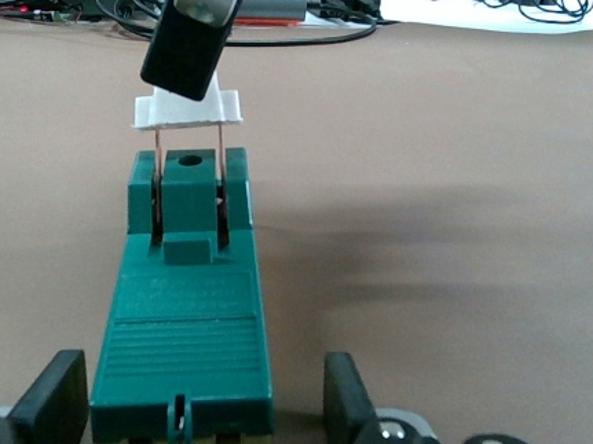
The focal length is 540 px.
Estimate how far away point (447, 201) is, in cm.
26.6
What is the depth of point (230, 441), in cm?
13.2
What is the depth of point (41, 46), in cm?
50.4
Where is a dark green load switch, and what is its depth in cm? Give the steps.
Location: (183, 329)
Edges: (108, 319), (263, 312)
Size in pixels = √((263 − 108)² + (319 − 312)²) = 155 px
Physical size ≈ 4.3 cm
Distance = focal length × physical size ÷ size in pixels = 540 × 4.3 ÷ 155 = 15.0 cm
